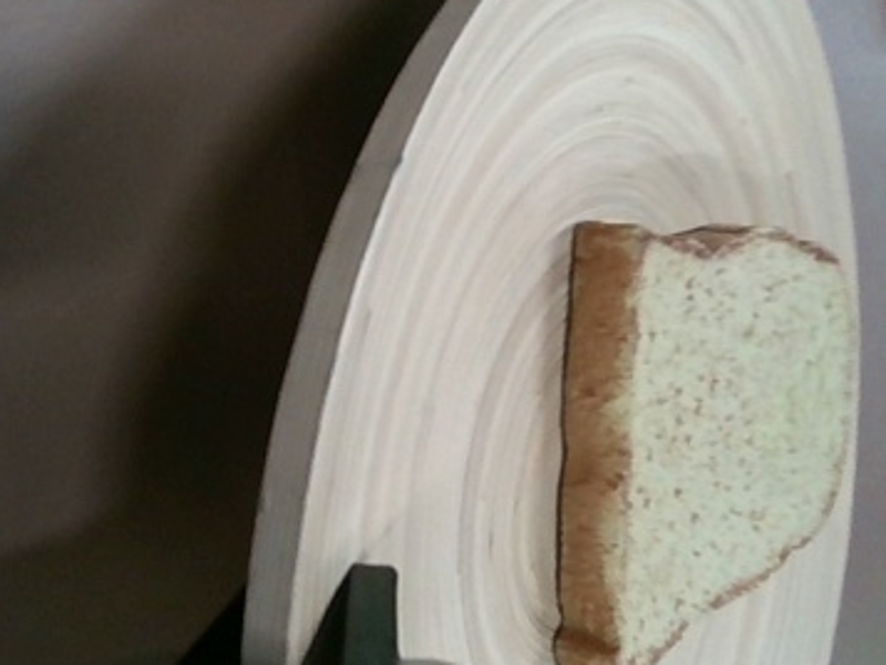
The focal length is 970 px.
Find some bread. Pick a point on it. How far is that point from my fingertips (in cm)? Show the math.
Where the fingertips would meet: pixel (312, 657), depth: about 16.4 cm
Bread: pixel (708, 370), depth: about 24.9 cm
Forward = object depth - fingertip depth = 24.9 - 16.4 = 8.5 cm
Right of the fingertips: about 9.7 cm
Down from the fingertips: about -4.2 cm
Distance = sqrt(forward^2 + right^2 + down^2) = sqrt(8.5^2 + 9.7^2 + (-4.2)^2) = 13.6 cm
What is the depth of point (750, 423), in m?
0.267
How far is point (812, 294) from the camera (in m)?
0.284
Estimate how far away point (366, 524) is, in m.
0.163
